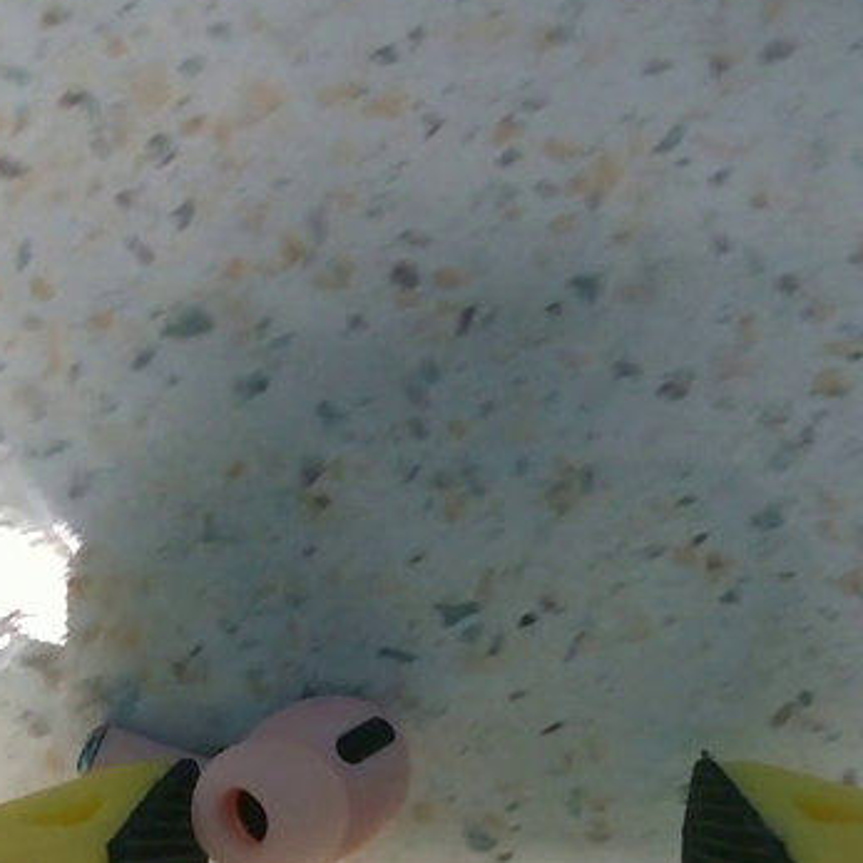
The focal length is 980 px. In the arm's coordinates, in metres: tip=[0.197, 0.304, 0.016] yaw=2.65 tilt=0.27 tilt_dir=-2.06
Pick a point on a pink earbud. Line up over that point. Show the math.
Pink earbud: pixel (312, 787)
Going straight down, the gripper lands at: (442, 776)
Error right in the picture: about -0.011 m
Error up in the picture: about 0.006 m
Picture right, in the arm's axes = (cos(yaw), sin(yaw)) = (cos(2.65), sin(2.65)) = (-0.882, 0.472)
Picture up, in the arm's axes = (-sin(yaw), cos(yaw)) = (-0.472, -0.882)
Move = error right * picture right + error up * picture up = -0.011 * (-0.882, 0.472) + 0.006 * (-0.472, -0.882) = (0.007, -0.010) m
New position = tip + move = (0.197, 0.304) + (0.007, -0.010) = (0.204, 0.294) m
Length of the move = sqrt(0.007^2 + (-0.010)^2) = 0.012 m
Lined up already (within 0.02 m)? 0.012 < 0.02, so yes
